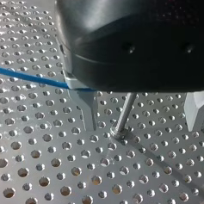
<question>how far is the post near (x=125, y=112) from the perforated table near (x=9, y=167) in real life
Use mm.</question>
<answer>111</answer>
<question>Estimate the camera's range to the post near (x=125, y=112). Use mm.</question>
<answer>244</answer>
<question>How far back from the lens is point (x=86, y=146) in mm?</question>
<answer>253</answer>
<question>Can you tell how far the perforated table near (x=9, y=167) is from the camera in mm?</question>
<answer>227</answer>
